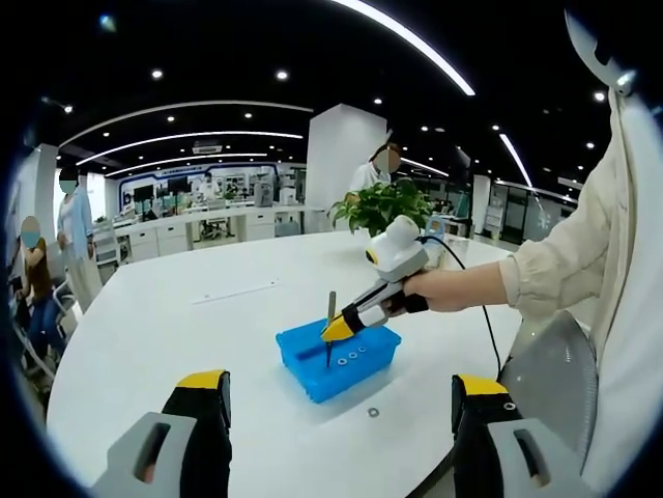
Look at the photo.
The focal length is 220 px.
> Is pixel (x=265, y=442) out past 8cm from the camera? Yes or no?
yes
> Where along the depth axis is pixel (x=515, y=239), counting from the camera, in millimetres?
4490mm
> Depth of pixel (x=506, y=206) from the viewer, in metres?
4.520m
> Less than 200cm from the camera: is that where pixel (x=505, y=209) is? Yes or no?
no
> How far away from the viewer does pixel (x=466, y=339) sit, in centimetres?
39.6cm
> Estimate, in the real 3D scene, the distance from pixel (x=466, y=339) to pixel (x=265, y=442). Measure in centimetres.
41.5cm
